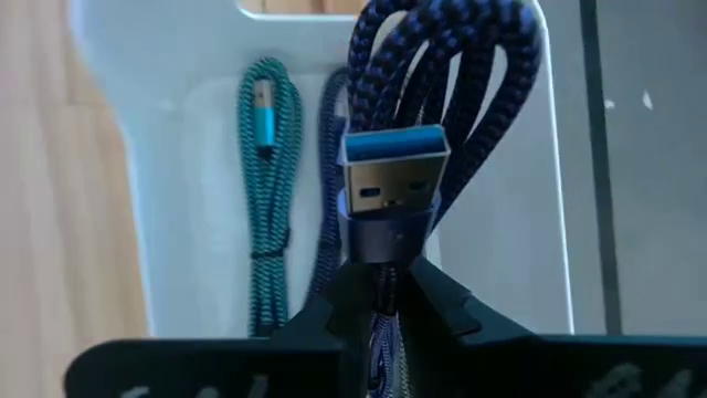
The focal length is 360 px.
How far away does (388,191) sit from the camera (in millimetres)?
66

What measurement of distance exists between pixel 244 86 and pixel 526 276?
141 millimetres

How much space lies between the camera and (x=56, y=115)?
0.151 metres

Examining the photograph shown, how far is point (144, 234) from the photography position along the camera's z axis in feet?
0.523

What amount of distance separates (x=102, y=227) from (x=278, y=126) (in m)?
0.089

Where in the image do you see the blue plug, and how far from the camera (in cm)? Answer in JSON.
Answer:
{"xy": [397, 166], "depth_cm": 6.2}

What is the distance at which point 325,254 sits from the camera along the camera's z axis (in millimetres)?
164

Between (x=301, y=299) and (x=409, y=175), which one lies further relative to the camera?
(x=301, y=299)

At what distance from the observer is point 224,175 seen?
6.51 inches

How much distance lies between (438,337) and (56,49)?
18.7 cm

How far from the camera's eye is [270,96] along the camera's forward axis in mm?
158

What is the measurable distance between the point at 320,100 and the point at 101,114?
0.096 m

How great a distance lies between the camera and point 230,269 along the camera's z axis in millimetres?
167

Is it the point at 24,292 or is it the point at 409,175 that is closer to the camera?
the point at 409,175

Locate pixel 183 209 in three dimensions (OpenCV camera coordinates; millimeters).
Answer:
(-76, 4, 163)

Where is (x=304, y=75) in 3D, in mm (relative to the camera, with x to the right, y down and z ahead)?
(-22, -59, 169)

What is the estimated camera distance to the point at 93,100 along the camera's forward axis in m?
0.154

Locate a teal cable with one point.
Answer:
[266, 199]

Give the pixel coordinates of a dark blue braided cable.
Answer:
(442, 77)
